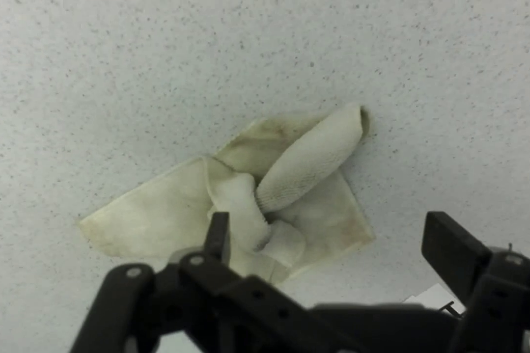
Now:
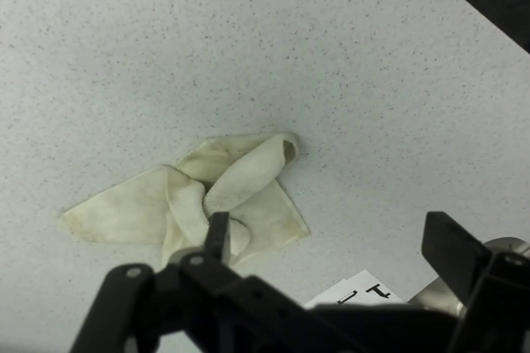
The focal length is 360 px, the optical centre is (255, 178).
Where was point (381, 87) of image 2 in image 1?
[469, 43]
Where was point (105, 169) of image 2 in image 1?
[131, 162]
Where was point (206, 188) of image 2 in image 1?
[256, 180]
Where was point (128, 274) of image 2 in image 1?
on the gripper
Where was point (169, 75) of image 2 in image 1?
[211, 36]
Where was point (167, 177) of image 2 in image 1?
[207, 170]
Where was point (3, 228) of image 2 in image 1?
[8, 243]
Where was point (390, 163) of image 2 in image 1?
[475, 144]
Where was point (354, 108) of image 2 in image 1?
[436, 72]
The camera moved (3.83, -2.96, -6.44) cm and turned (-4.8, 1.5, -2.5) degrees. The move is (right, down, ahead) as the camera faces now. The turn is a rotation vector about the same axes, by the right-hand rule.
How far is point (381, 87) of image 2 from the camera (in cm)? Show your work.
In image 1: (469, 43)
Lens distortion: small
Corrected for the turn = (469, 43) rotated by (4.8, -1.5, 2.5) degrees = (470, 19)
Parallax in x = 470 − 381 = 89 px
Pixels from centre = 470 − 255 = 215 px
Depth = (focal length × move right − pixels from centre × move ahead) ÷ parallax = (360 × 3.83 − 215 × (-6.44)) ÷ 89 = (1378.8 − (-1384.6)) ÷ 89 = 2763.4 ÷ 89 = 31.0 cm
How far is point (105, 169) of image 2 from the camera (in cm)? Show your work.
In image 1: (131, 162)
Lens distortion: small
Corrected for the turn = (131, 162) rotated by (4.8, -1.5, 2.5) degrees = (121, 126)
Parallax in y = 126 − 169 = -43 px
Pixels from centre = 126 − 178 = -52 px
Depth = (focal length × move down − pixels from centre × move ahead) ÷ parallax = (360 × (-2.96) − (-52) × (-6.44)) ÷ (-43) = (-1065.6 − 334.88) ÷ (-43) = -1400.48 ÷ (-43) = 32.6 cm
